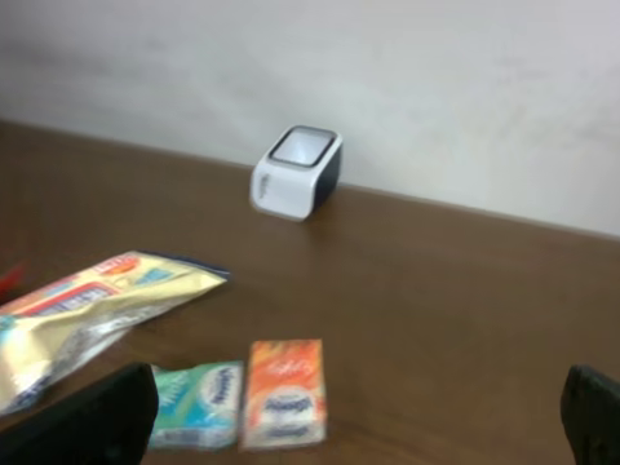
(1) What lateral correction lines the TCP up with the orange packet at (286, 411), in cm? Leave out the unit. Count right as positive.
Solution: -4.7
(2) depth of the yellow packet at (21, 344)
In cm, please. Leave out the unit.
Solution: 25.8
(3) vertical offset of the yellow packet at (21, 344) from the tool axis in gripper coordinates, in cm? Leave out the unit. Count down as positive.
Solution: 10.0
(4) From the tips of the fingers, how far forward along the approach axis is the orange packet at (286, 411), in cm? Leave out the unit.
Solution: 12.3
